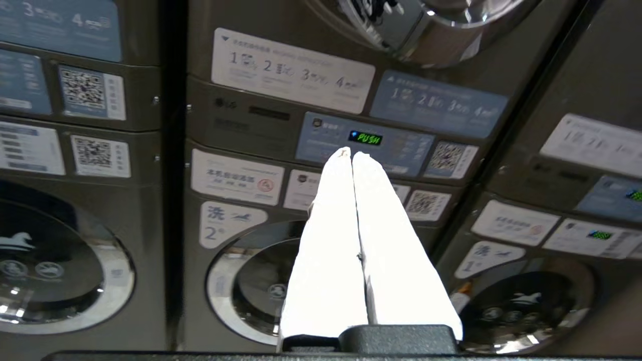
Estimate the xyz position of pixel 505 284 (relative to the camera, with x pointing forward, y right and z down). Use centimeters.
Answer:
(99.8, 56.9, 30.5)

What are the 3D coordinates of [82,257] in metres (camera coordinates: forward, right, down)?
(0.832, -0.601, 0.186)

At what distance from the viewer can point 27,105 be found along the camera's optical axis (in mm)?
590

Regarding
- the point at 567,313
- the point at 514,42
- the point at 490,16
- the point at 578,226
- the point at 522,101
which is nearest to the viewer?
the point at 490,16

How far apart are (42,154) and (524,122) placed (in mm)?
1006

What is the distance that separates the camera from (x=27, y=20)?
0.518 m

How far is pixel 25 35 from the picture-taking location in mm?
529

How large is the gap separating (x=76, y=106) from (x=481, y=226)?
3.100 feet

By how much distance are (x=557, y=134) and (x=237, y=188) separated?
2.331 feet

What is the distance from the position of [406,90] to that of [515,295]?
810mm

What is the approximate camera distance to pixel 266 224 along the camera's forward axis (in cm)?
80.0

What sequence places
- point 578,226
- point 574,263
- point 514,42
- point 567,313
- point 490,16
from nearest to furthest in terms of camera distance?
point 490,16 < point 514,42 < point 578,226 < point 574,263 < point 567,313

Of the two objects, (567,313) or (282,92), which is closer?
(282,92)

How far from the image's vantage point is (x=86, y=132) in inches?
24.99

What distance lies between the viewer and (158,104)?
0.648m

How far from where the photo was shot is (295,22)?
550 millimetres

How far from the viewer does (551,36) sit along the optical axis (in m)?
0.617

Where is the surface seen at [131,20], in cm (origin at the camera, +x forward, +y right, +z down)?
(54.0, -30.8, -27.1)

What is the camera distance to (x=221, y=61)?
1.898 feet

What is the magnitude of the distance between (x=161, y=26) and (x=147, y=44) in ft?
0.134

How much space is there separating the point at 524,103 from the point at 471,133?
5.68 inches

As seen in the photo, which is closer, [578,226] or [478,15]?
[478,15]

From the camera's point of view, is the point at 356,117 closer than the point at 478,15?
No
